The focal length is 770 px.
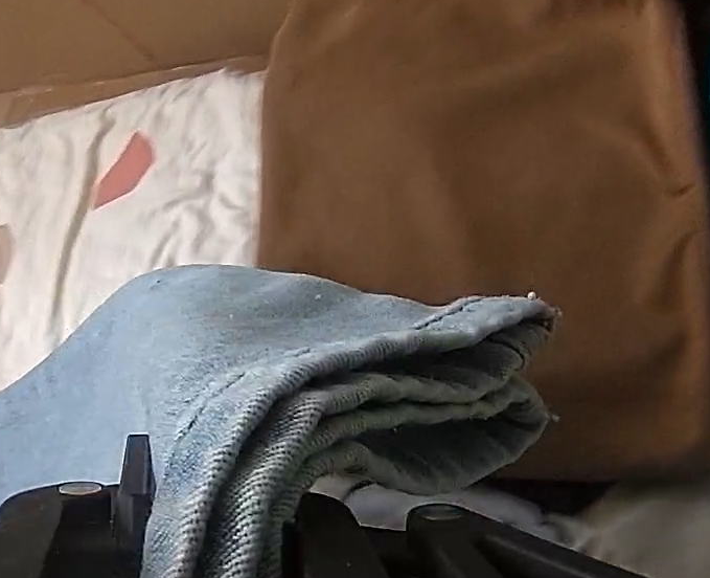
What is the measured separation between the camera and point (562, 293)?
418mm

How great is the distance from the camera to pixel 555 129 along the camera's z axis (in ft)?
1.45

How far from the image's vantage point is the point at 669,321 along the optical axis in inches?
15.94

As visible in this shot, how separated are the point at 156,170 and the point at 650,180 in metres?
0.43

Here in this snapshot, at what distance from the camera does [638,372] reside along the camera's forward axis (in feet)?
1.32

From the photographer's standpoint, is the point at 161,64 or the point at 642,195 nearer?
the point at 642,195

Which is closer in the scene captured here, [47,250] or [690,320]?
[690,320]

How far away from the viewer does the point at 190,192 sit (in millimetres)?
644

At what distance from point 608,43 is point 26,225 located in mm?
539

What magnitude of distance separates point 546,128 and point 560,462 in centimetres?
18.7

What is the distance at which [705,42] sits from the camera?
0.43m

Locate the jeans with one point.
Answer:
(291, 356)

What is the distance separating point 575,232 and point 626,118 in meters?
0.08

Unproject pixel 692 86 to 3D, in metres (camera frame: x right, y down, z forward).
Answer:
(0.201, -0.113, 0.416)

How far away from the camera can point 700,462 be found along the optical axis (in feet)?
1.27

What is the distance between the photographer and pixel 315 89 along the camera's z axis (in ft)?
1.55

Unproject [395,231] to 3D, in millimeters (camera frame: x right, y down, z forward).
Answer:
(23, -32, 439)

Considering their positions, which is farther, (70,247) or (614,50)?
(70,247)
